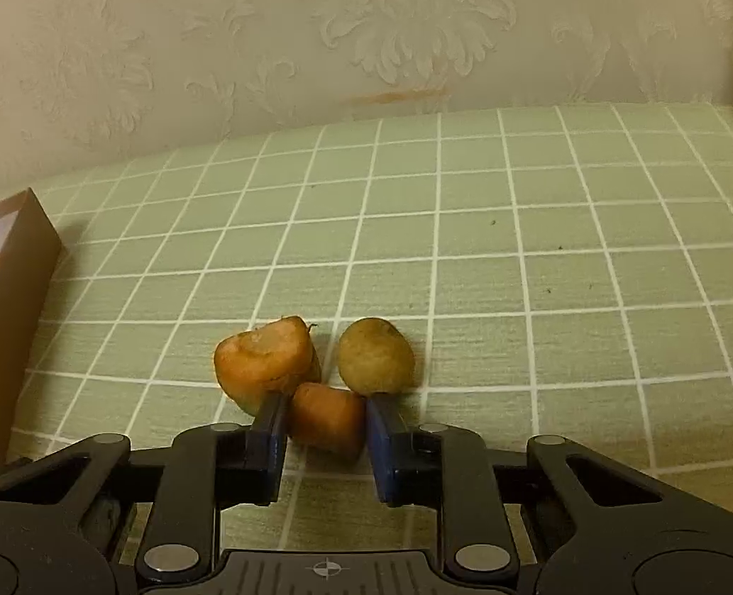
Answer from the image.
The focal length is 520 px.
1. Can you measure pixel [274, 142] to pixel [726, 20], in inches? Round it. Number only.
13
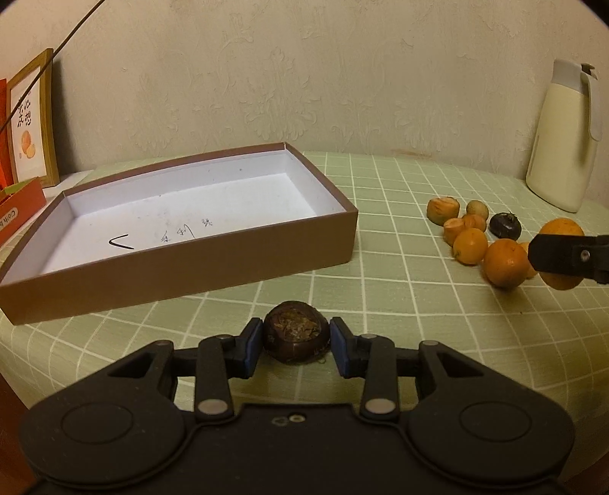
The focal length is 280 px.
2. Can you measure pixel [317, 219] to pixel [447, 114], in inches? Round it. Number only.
16
